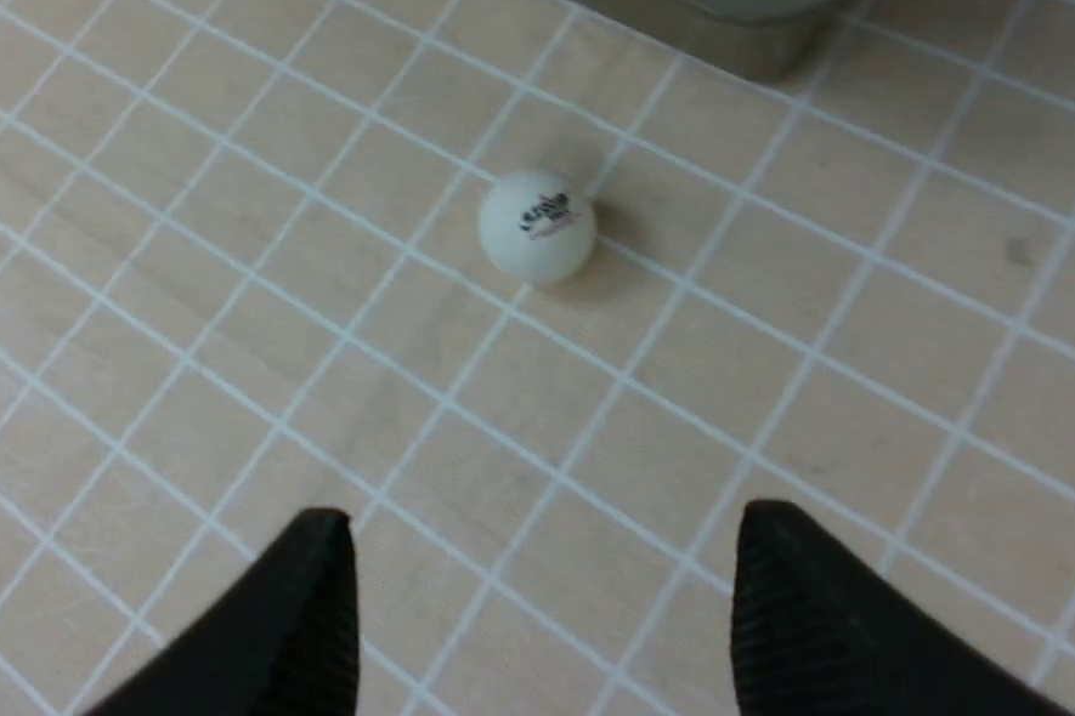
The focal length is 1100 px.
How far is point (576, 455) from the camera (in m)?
0.36
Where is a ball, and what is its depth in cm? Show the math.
Position in the image: (537, 210)
Endpoints: (484, 199), (590, 252)
Size in pixels = √((590 − 484)² + (252 − 199)²) = 119 px
Physical size ≈ 4.0 cm
Distance from the camera = focal length × physical size ÷ size in pixels = 1100 × 4.0 ÷ 119 = 37.0 cm
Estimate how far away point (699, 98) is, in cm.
40.8
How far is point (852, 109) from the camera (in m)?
0.39
